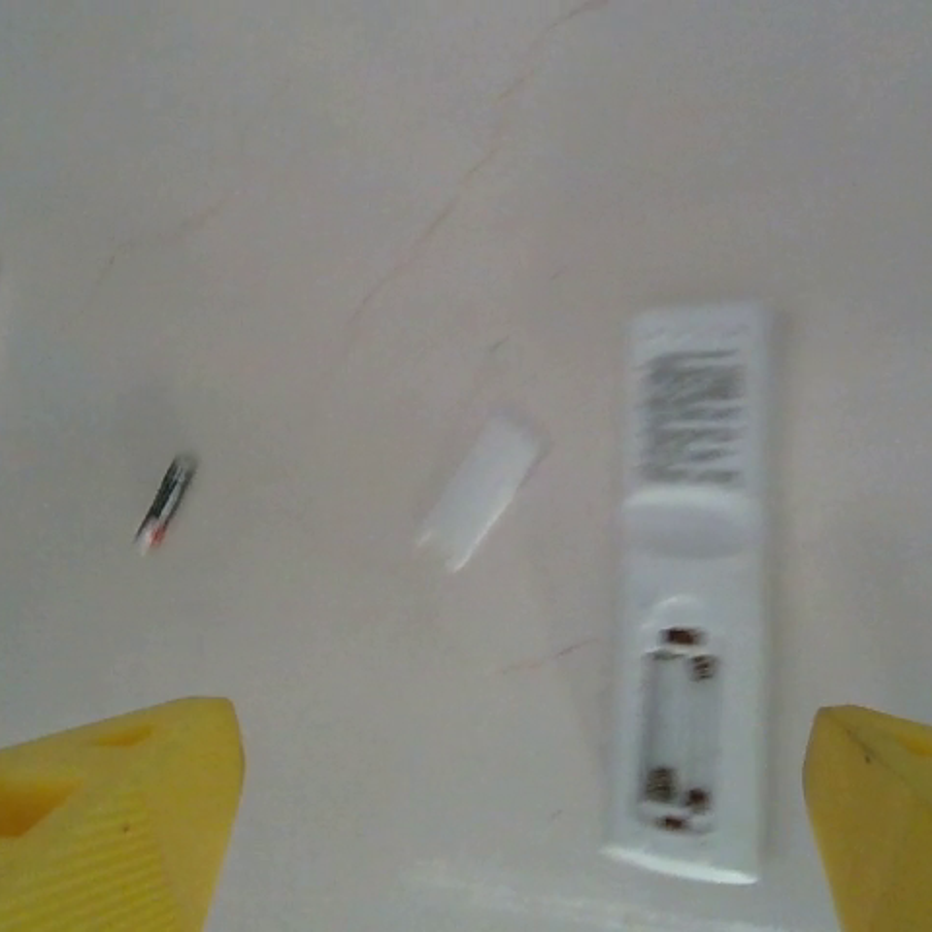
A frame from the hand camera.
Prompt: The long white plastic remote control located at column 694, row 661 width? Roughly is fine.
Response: About 4 cm across.

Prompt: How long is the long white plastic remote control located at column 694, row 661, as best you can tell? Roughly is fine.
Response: Probably 18 cm.

